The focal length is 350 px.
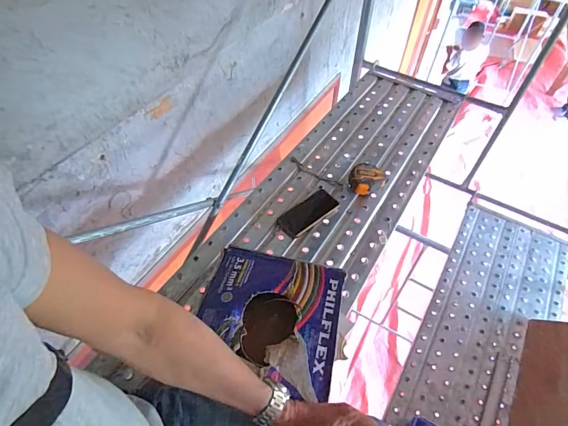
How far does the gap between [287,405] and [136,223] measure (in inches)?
18.02

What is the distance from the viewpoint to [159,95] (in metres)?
0.92

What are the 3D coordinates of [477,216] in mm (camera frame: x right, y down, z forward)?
(798, 13, 1407)

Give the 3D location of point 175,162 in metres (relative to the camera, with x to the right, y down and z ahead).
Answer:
(-0.326, -0.153, 1.095)

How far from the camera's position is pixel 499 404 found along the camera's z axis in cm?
100.7

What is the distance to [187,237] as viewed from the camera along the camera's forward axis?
1.31 meters

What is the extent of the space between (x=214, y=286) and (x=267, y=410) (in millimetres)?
287

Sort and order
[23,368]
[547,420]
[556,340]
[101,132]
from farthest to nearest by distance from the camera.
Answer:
[556,340] > [547,420] > [101,132] > [23,368]

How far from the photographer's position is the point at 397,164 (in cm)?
102.1

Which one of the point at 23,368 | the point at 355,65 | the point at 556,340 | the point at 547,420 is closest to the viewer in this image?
the point at 23,368

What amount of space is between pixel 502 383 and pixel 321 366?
0.78m

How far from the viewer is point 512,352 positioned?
3.587 ft

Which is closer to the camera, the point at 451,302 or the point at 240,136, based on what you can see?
the point at 451,302

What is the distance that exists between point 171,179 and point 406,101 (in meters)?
0.83

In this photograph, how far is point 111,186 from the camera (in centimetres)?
92.3

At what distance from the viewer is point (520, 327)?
3.722 feet

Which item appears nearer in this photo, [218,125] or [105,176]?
[105,176]

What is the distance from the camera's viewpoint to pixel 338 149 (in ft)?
3.54

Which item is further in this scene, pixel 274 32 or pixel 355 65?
pixel 355 65

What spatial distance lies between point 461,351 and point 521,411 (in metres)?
0.21

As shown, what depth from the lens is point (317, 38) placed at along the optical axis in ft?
4.94

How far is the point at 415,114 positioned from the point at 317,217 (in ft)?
1.82

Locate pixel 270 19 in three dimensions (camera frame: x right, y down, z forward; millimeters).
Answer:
(-41, -646, 1192)
